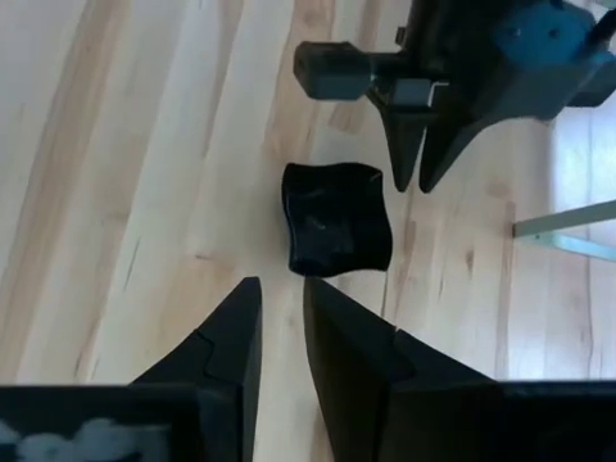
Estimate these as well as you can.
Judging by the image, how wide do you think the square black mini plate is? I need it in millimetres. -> 84 mm
